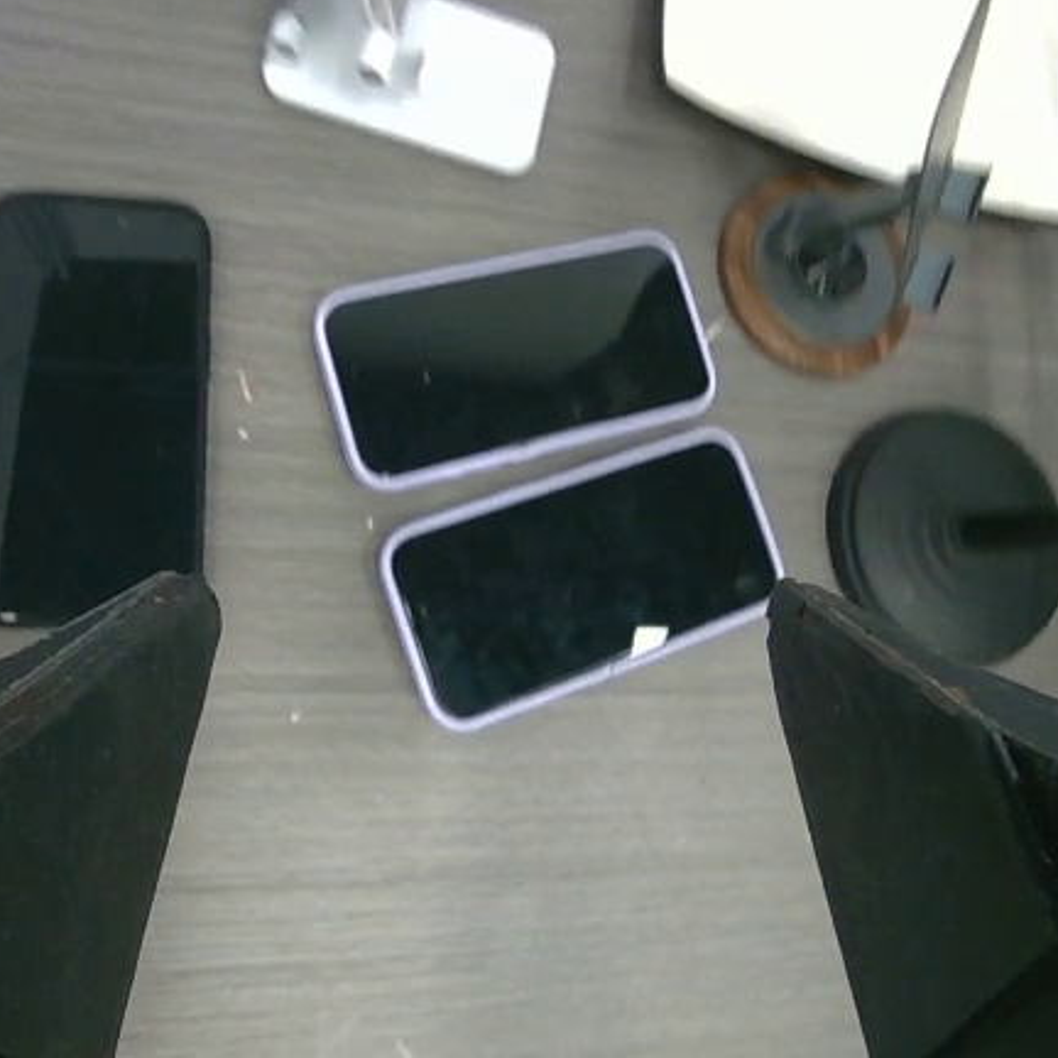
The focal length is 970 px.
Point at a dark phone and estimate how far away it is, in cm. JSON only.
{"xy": [527, 593], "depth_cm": 35.0}
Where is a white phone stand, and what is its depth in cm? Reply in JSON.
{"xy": [371, 52], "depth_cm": 33.9}
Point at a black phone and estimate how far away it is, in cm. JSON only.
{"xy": [82, 508], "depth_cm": 31.8}
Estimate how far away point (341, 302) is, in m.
0.351
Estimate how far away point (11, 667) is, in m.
0.101
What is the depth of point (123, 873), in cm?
11.3
